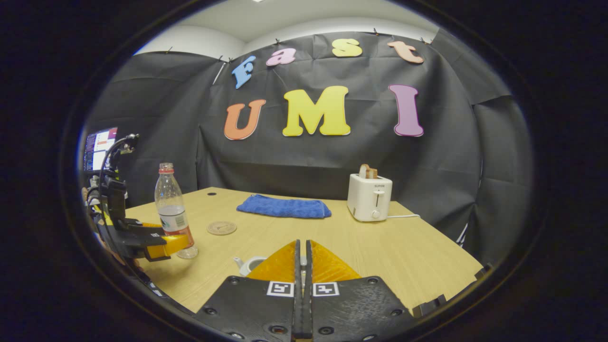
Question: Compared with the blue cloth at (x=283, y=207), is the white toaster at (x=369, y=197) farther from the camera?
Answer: No.

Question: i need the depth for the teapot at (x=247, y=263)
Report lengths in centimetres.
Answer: About 16.5 centimetres.

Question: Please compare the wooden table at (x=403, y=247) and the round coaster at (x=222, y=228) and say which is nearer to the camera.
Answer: The wooden table.

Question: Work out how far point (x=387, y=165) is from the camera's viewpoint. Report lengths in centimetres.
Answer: About 61.0 centimetres.

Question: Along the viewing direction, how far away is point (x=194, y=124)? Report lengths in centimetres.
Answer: About 85.8 centimetres.

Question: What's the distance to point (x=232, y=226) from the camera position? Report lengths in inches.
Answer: About 15.0 inches.

